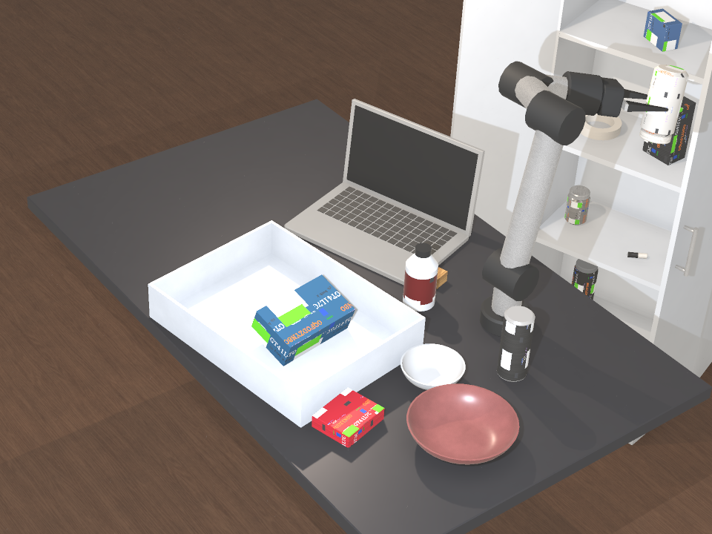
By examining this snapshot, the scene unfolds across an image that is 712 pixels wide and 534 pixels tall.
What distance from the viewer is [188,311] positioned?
2.58m

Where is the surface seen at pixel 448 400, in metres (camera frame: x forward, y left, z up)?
(2.502, -0.157, -0.226)

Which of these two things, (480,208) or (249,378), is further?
(480,208)

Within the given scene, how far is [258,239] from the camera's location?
9.186ft

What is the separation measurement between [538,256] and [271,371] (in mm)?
1757

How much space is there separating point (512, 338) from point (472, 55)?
121.9cm

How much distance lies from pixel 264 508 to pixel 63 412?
61.9 cm

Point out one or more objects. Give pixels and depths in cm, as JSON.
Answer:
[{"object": "can", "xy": [515, 343], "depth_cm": 252.4}]

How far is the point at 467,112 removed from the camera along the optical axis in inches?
143.99

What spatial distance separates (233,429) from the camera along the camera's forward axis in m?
3.77

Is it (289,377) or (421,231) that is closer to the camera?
(289,377)

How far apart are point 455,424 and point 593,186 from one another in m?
1.74

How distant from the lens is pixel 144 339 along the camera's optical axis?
404.1 centimetres

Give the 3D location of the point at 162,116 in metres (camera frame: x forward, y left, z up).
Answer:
(4.990, 0.657, 0.511)

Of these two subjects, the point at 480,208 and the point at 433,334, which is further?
the point at 480,208

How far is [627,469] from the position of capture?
371.5 centimetres

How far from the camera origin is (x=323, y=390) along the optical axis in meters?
2.46

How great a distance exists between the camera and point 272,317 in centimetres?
257.3
